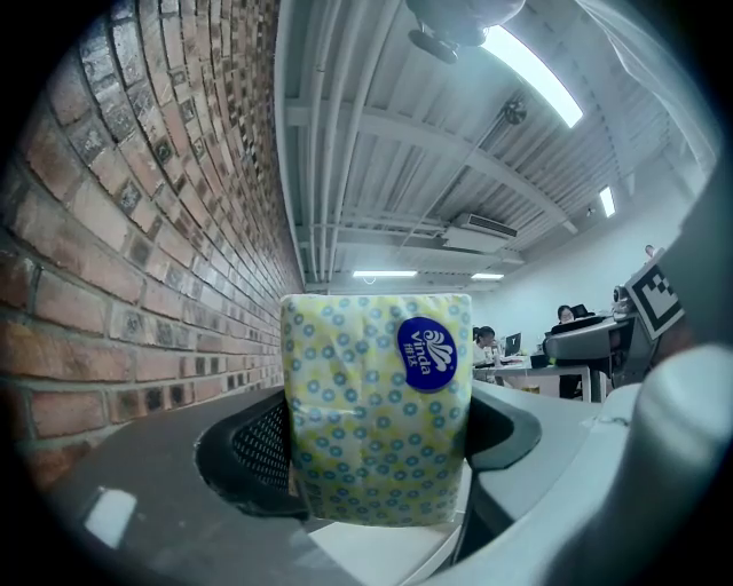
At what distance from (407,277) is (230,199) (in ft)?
11.929

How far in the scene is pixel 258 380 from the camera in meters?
0.677

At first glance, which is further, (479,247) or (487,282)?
(487,282)

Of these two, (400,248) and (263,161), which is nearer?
(263,161)

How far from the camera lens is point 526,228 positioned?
8.320 ft

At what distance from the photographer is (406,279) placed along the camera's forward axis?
3826 mm

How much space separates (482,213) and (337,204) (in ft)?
7.390

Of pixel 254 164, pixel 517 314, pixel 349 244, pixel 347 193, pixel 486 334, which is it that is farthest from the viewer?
pixel 517 314

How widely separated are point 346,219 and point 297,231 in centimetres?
76.2

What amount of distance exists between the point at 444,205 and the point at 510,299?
3282 millimetres

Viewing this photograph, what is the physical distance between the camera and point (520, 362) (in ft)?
3.779

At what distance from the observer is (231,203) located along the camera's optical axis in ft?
1.529

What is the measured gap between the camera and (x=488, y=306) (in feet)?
14.429

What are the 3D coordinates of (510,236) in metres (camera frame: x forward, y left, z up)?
(2.298, -2.303, 0.957)

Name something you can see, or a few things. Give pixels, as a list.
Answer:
- pack (377, 413)

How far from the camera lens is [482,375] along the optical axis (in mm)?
1435

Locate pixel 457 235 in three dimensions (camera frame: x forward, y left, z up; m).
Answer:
(2.368, -1.323, 0.896)

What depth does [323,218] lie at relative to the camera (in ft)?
5.685
